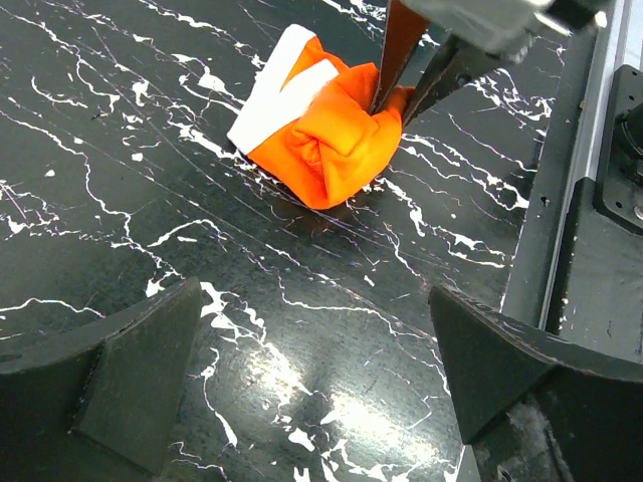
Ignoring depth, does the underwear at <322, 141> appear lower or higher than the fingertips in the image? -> In the image, the underwear at <322, 141> appears higher than the fingertips.
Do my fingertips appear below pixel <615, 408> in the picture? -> No.
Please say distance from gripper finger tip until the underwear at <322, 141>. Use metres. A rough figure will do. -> The fingertips are 0.11 m from the underwear at <322, 141>.
